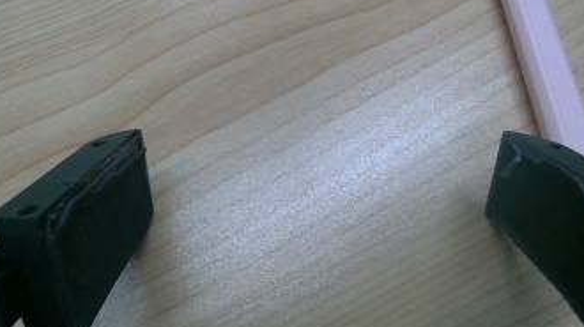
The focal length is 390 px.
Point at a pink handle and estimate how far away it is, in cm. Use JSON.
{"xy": [561, 117], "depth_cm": 10.7}
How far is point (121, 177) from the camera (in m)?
0.077
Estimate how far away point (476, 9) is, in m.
0.130
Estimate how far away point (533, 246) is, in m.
0.079
